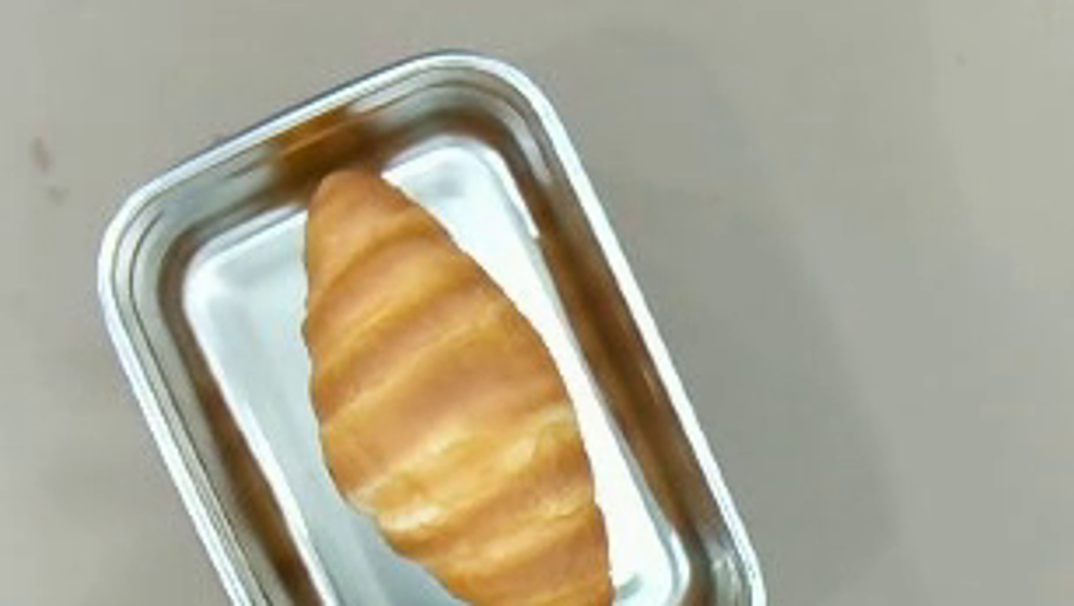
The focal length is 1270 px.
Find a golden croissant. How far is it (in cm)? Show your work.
Position in the image: (442, 408)
Opposite edges: (324, 440), (561, 379)
Apparent size = √((561 - 324)² + (440 - 379)²) = 245 px
Physical size ≈ 6.6 cm
Depth = focal length × physical size / apparent size = 1270 × 6.6 / 245 = 34.2 cm
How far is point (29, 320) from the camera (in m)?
0.357
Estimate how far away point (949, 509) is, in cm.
39.0
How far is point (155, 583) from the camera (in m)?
0.367
